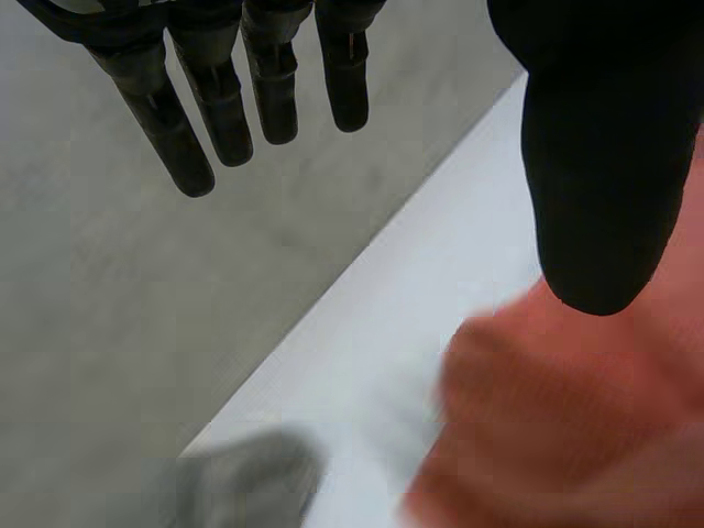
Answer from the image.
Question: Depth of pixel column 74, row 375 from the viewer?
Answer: 58.1 cm

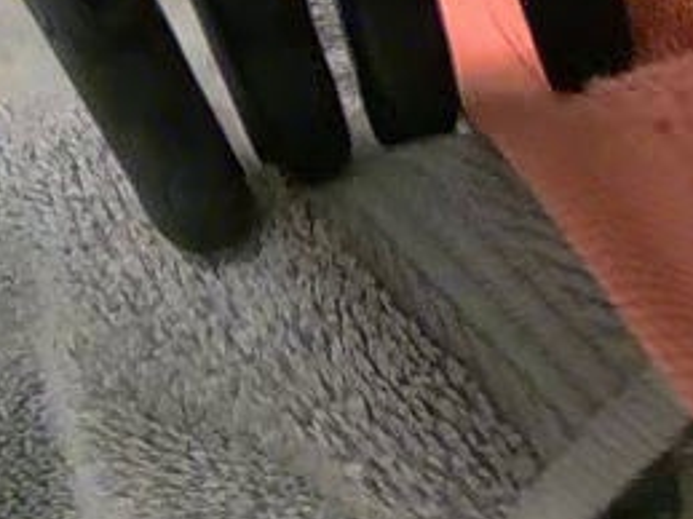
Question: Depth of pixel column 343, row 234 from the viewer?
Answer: 15.1 cm

